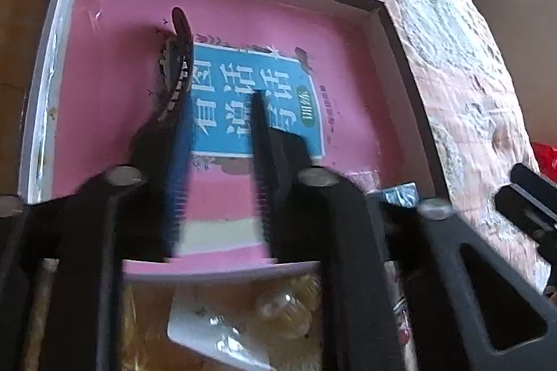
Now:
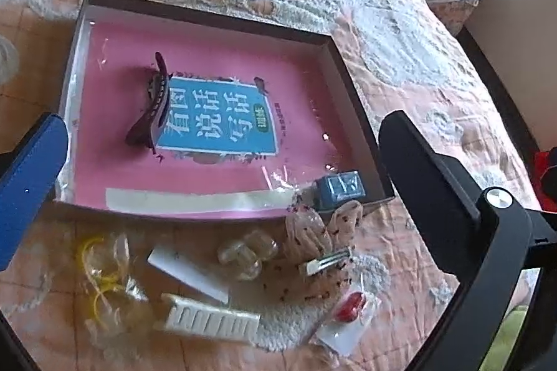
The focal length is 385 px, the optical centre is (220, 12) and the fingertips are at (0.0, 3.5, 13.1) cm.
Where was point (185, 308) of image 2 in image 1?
out of view
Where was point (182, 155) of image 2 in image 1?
[207, 162]
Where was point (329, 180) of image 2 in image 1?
[387, 195]
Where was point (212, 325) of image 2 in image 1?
out of view
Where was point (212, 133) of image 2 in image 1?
[246, 129]
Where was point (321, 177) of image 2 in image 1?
[375, 191]
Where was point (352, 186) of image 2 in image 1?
[410, 203]
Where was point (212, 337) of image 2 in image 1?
out of view
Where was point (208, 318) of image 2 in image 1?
out of view
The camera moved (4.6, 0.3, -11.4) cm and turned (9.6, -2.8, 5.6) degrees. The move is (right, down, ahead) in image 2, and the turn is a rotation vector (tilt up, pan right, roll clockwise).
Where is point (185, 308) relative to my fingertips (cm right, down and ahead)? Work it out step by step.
In image 1: out of view, so can't triangulate
Depth ~ 19.4 cm
Right of the camera ~ -2.3 cm
Down from the camera ~ 19.2 cm
Offset = (right, down, depth) - fingertips = (-2.3, 19.2, 19.4) - (0.0, 3.5, 13.1) = (-2.3, 15.7, 6.3) cm
Between the fingers? no
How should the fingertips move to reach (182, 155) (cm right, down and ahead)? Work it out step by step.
In image 1: (207, 162)
Lens distortion: small
Without the rotation = (207, 162) rotated by (-9.6, 2.8, -5.6) degrees = (245, 242)
Shift in y = 242 - 155 = 87 px
Pixels from centre = 242 - 12 = 230 px
Depth = (focal length * move down - pixels from centre * move ahead) / shift = (385 * 0.3 - 230 * (-11.4)) / 87 = (115.5 - (-2622)) / 87 = 2737.5 / 87 = 31.5 cm
Right of the camera ~ -3.3 cm
Down from the camera ~ 12.3 cm
Offset = (right, down, depth) - fingertips = (-3.3, 12.3, 31.5) - (0.0, 3.5, 13.1) = (-3.3, 8.8, 18.4) cm
Between the fingers? no
